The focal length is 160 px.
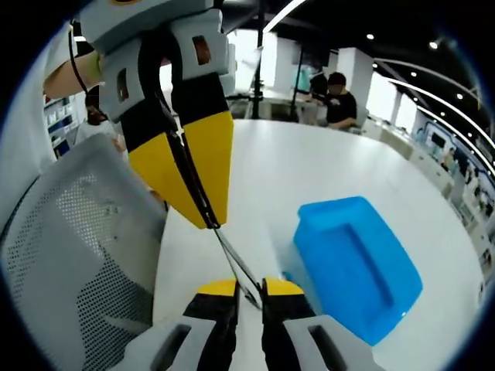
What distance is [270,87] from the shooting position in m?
3.421

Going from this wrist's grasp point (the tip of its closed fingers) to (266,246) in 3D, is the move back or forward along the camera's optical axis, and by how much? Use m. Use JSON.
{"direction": "forward", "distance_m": 0.074}

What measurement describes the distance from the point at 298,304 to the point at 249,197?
0.210 m

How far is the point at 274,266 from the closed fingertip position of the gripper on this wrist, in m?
0.060

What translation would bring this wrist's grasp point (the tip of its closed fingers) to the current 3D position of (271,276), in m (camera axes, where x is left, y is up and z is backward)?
(-0.021, -0.026, -0.043)

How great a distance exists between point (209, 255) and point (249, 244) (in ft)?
0.168

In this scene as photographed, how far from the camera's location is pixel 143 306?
0.130 meters

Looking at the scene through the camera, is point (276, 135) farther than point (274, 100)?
No

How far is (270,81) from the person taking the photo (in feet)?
10.863

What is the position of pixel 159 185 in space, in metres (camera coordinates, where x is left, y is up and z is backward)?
(0.038, 0.005, -0.062)

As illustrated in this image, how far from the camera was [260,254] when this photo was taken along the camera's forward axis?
0.191m

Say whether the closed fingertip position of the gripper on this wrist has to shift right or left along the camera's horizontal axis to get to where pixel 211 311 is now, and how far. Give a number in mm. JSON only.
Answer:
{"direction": "left", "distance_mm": 21}

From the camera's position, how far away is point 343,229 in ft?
0.724

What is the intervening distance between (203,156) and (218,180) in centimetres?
1.1

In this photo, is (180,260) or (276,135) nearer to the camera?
(180,260)

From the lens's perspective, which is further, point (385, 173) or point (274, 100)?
point (274, 100)

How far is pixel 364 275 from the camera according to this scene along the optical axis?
0.160 metres

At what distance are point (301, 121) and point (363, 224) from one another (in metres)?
2.159

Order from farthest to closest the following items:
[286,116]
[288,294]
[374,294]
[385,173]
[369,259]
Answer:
1. [286,116]
2. [385,173]
3. [369,259]
4. [374,294]
5. [288,294]

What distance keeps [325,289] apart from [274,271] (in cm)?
6.2

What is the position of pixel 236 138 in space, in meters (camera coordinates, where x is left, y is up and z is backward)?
(0.037, 0.184, -0.473)

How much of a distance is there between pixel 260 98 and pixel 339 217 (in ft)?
2.609

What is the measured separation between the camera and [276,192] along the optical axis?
28.3 centimetres

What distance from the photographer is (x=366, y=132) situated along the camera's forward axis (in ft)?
6.939

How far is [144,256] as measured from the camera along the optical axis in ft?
0.563

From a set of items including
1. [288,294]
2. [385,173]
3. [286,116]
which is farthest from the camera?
[286,116]

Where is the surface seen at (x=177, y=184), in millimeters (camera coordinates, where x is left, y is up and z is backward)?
(30, 6, -63)
